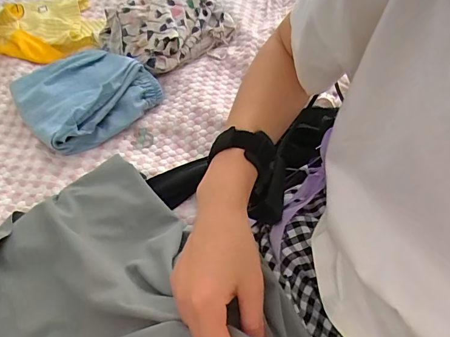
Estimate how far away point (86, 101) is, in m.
0.668
